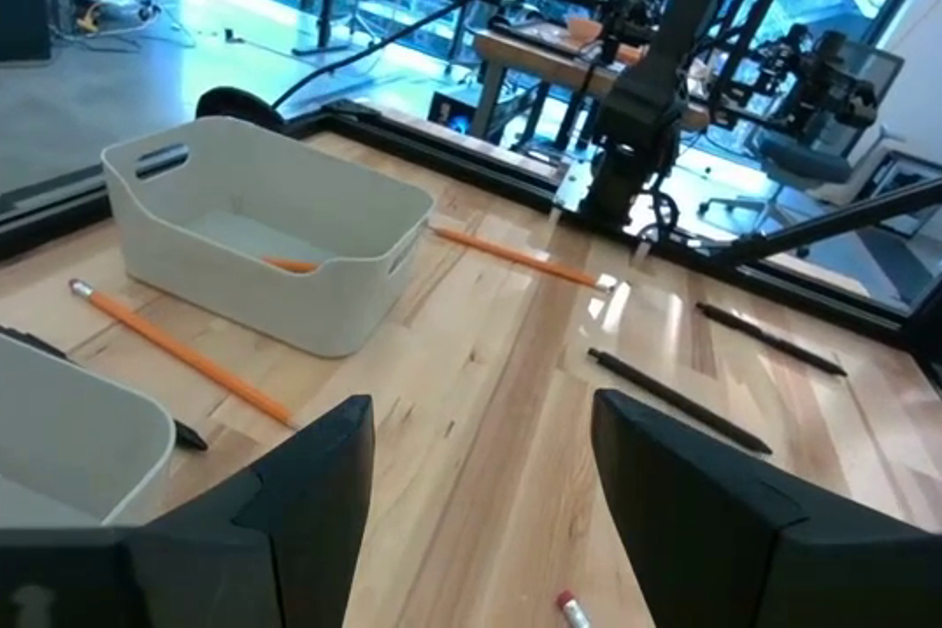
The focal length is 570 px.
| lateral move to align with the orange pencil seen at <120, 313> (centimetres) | 20 to the left |
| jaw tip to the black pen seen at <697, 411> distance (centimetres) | 36 |
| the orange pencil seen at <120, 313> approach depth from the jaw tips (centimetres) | 23 |
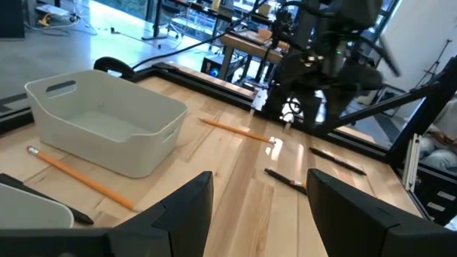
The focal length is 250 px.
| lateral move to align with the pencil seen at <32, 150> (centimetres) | 29 to the left |
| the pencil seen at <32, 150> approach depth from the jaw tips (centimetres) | 21 |
